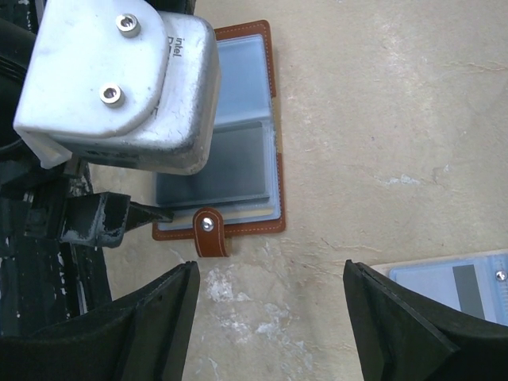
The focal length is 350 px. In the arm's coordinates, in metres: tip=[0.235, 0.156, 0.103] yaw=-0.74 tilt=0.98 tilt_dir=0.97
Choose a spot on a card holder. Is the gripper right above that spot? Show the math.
Card holder: at (224, 200)
Going straight down, the gripper lands at: (299, 252)
Gap right in the picture ≈ -0.052 m
Gap up in the picture ≈ 0.036 m
Picture right, in the arm's axes = (cos(yaw), sin(yaw)) = (cos(-0.74), sin(-0.74)) = (0.738, -0.674)
Picture up, in the arm's axes = (-sin(yaw), cos(yaw)) = (0.674, 0.738)
Move = gap right × picture right + gap up × picture up = -0.052 × (0.738, -0.674) + 0.036 × (0.674, 0.738) = (-0.014, 0.062) m
Goal = tip + move = (0.235, 0.156) + (-0.014, 0.062) = (0.221, 0.218) m
Length of the move = √((-0.014)² + 0.062²) = 0.064 m
Lined up (within 0.02 m)? 0.064 ≥ 0.02, so no
